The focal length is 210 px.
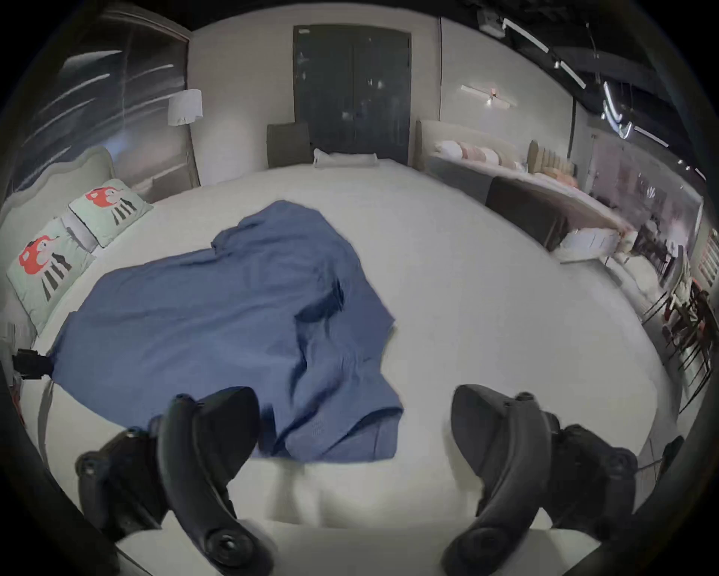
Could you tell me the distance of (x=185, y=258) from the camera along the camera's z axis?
0.288 meters

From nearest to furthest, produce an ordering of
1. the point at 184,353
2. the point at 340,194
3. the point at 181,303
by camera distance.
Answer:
the point at 184,353 → the point at 181,303 → the point at 340,194

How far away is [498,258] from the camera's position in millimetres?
298

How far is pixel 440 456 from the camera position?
10.6cm

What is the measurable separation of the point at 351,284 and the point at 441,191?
54.5 cm

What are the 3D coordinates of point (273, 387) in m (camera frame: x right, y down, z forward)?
(-0.081, 0.092, 0.176)

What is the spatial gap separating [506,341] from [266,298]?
0.834 ft

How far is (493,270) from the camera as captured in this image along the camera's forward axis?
273 millimetres

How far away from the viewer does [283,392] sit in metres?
0.173

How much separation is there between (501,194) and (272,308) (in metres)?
1.725

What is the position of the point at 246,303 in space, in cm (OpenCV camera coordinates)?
(-12.0, 1.5, 20.7)

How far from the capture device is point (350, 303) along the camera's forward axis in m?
0.209

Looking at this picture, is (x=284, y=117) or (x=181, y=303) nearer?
(x=181, y=303)

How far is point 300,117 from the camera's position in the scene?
1.938m

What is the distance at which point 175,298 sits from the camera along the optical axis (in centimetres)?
21.7

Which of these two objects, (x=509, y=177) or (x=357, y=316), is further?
(x=509, y=177)

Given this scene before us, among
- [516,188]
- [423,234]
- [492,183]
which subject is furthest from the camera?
[492,183]

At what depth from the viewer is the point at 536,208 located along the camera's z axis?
97.2 cm

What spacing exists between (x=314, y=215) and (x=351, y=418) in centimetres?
33.2

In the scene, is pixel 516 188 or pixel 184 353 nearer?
pixel 184 353

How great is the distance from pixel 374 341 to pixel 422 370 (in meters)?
0.057

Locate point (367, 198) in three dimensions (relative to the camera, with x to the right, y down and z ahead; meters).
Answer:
(0.021, -0.227, 0.501)

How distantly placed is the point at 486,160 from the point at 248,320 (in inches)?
117.91
